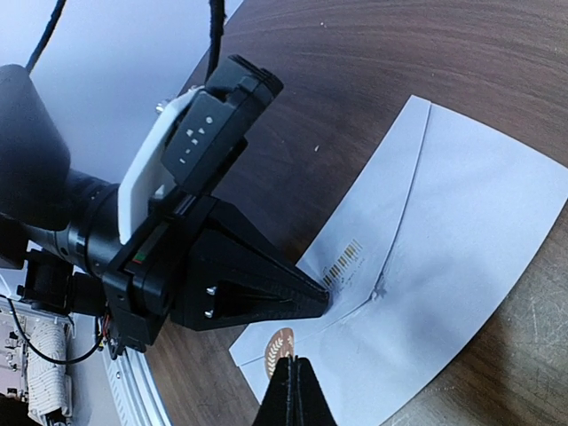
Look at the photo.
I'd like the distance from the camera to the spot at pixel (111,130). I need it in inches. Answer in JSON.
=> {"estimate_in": 18.2}
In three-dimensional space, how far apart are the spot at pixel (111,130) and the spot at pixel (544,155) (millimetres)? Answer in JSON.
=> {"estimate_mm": 578}
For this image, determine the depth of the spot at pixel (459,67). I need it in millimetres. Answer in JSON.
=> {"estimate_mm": 155}
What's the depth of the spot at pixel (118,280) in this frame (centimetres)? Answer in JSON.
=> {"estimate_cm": 10.5}
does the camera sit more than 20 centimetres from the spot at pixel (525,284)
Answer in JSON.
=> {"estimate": false}
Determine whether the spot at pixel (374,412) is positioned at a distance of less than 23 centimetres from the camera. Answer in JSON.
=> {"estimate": true}
